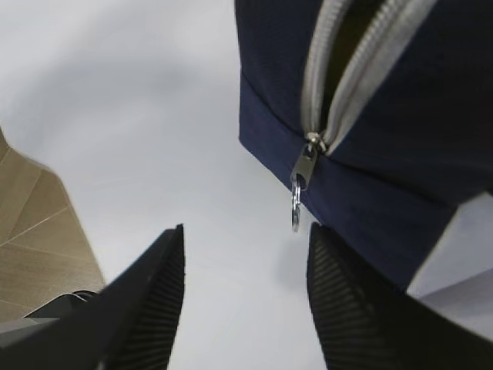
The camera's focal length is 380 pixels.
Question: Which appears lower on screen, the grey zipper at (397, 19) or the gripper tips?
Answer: the gripper tips

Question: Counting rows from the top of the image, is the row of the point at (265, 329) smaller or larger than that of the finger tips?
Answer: larger

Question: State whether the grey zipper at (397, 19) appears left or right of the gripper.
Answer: right

